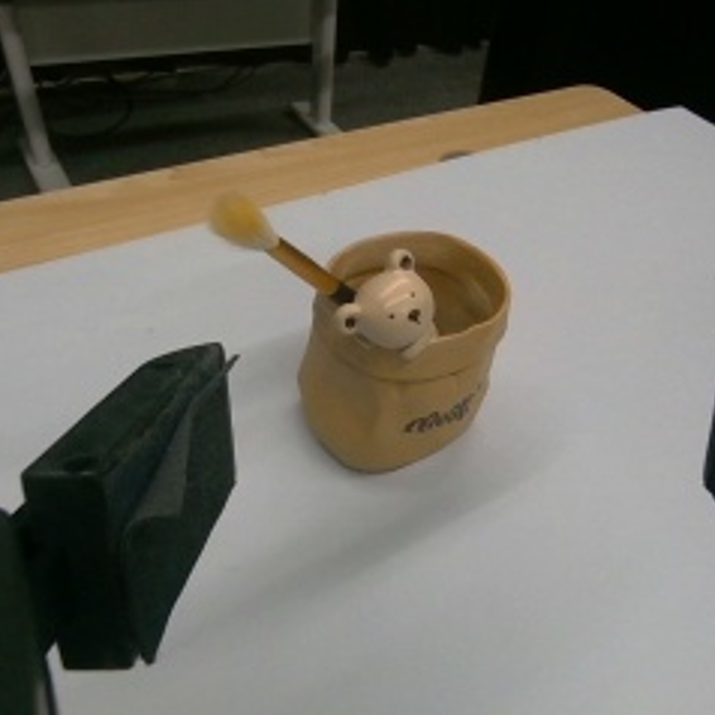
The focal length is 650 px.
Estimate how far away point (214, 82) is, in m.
1.97
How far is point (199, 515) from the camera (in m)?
0.09
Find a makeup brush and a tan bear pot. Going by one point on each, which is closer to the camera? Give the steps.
Makeup brush: pixel (238, 223), depth ≈ 18.2 cm
Tan bear pot: pixel (389, 404), depth ≈ 25.4 cm
Depths: 18.2 < 25.4
Answer: makeup brush
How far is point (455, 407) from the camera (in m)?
0.27
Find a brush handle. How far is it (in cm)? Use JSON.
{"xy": [286, 256], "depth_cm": 20.2}
